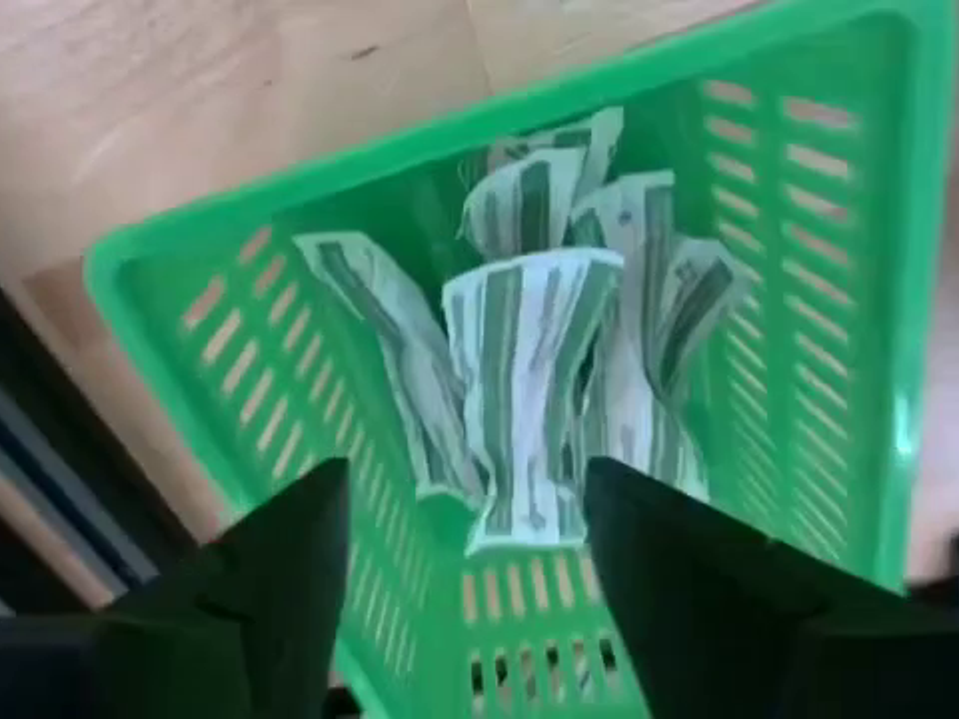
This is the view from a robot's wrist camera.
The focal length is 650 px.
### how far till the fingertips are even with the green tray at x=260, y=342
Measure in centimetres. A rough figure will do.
2 cm

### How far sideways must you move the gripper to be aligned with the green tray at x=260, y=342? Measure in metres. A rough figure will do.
0.04 m to the left

